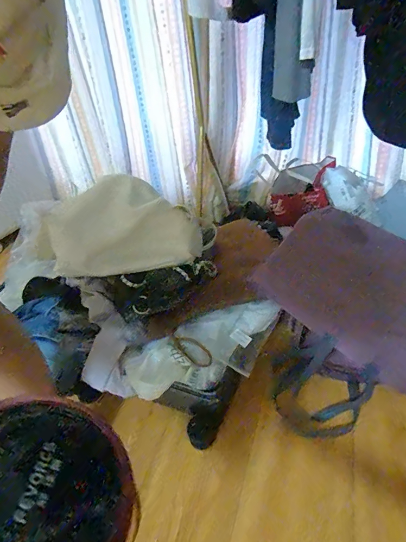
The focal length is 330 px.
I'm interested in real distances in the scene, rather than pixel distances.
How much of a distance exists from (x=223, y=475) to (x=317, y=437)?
215mm

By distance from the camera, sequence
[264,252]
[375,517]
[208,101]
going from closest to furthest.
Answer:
[375,517] → [264,252] → [208,101]

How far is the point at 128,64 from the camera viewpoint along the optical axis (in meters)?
1.22

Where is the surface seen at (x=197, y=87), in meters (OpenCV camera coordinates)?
(-0.019, -0.674, 1.190)

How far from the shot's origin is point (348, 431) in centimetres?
72.2

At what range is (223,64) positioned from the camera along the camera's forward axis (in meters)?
1.11

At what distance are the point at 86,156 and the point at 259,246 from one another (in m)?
0.95

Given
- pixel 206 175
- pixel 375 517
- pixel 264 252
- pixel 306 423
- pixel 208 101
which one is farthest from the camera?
pixel 206 175

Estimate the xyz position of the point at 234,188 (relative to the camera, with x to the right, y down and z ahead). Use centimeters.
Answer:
(13.4, -35.6, 142.4)

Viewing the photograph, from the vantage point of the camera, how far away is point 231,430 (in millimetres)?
742

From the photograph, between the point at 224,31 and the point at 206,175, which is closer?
the point at 224,31

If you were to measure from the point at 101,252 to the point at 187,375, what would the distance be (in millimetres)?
364

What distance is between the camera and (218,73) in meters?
1.13

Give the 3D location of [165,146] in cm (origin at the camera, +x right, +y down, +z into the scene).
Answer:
(-15.6, -51.2, 134.8)

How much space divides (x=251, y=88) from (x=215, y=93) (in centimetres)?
15.9

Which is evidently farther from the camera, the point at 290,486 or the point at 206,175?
the point at 206,175

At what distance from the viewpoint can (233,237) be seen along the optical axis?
1.06 meters

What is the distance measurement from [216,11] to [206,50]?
272 mm

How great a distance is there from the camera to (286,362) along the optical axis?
828 mm

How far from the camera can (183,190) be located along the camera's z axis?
4.619 ft

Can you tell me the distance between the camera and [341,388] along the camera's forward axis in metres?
0.77

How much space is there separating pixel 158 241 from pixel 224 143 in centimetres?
68.4

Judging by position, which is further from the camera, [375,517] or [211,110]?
[211,110]
